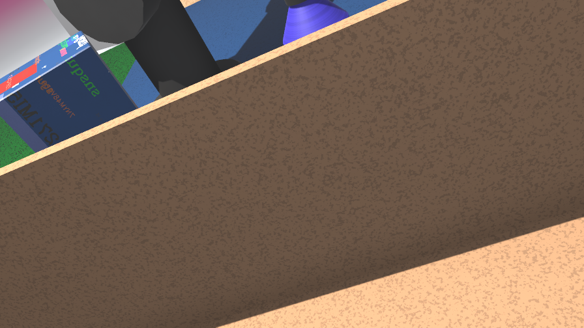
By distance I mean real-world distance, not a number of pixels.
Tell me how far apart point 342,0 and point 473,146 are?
536 millimetres

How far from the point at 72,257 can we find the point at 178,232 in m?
0.073

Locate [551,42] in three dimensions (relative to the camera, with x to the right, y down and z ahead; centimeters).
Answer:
(12.2, -5.7, 21.9)

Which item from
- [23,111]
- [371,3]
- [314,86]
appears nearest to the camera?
[314,86]

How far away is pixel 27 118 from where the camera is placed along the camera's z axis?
0.987 ft

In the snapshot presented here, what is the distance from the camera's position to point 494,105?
0.238m

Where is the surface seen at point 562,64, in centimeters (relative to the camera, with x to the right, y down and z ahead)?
(13.2, -4.9, 22.6)

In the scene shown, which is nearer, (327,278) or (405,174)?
(405,174)

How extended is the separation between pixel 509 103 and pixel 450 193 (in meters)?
0.063

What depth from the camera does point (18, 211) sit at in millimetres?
270

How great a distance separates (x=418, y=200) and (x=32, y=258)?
0.243 meters

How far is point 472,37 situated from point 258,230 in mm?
160

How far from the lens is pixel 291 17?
404 mm

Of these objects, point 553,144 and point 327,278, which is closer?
point 553,144

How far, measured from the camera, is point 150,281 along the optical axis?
0.311 meters

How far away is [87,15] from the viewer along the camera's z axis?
503 millimetres

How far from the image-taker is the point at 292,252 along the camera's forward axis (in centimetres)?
29.9

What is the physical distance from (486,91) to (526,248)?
0.354 feet

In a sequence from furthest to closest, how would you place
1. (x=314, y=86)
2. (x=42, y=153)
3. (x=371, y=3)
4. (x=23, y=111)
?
(x=371, y=3)
(x=23, y=111)
(x=42, y=153)
(x=314, y=86)

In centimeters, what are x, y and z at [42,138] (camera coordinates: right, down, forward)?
(-16.6, -1.7, 31.0)

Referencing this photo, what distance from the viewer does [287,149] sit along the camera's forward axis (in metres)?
0.250

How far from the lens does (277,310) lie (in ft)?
1.057
